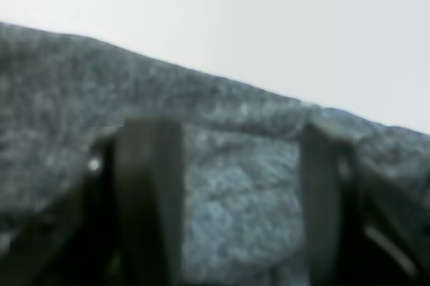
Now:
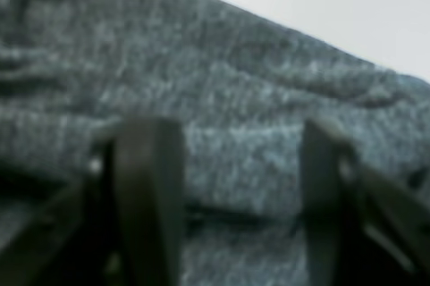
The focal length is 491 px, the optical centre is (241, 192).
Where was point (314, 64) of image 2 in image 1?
[244, 107]
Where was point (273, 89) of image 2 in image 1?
[207, 135]
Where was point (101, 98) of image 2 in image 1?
[46, 163]
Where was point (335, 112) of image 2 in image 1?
[270, 149]
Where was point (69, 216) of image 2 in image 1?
on the gripper
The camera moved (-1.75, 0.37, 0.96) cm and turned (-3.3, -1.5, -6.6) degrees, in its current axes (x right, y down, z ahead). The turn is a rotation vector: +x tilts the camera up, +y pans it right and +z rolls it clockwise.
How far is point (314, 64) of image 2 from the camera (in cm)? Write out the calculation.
Match in image 1: (244, 107)
Lens distortion: small
With the camera's turn undone = (244, 107) rotated by (3.3, 1.5, 6.6) degrees = (268, 79)
Disparity in x = 268 − 314 = -46 px
Pixels from centre = 268 − 241 = 27 px
Depth = (focal length × move right − pixels from centre × move ahead) ÷ disparity = (491 × (-1.75) − 27 × 0.96) ÷ (-46) = (-859.25 − 25.92) ÷ (-46) = -885.17 ÷ (-46) = 19.2 cm
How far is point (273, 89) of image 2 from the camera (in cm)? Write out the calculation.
Match in image 1: (207, 135)
Lens distortion: small
With the camera's turn undone = (207, 135) rotated by (3.3, 1.5, 6.6) degrees = (228, 103)
Disparity in x = 228 − 273 = -45 px
Pixels from centre = 228 − 241 = -13 px
Depth = (focal length × move right − pixels from centre × move ahead) ÷ disparity = (491 × (-1.75) − (-13) × 0.96) ÷ (-45) = (-859.25 − (-12.48)) ÷ (-45) = -846.77 ÷ (-45) = 18.8 cm
